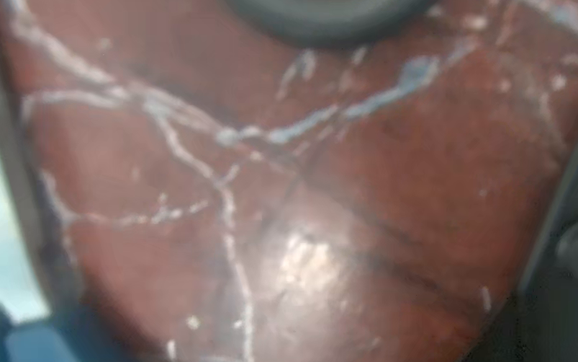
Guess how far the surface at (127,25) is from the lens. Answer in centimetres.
7.8 cm
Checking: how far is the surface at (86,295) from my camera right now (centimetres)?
9.5 cm
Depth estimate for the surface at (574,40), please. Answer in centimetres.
5.7 cm
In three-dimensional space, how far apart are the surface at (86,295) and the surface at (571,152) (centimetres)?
8.2 cm
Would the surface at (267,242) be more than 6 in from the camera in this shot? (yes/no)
No
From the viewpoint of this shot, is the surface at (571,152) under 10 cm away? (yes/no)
Yes
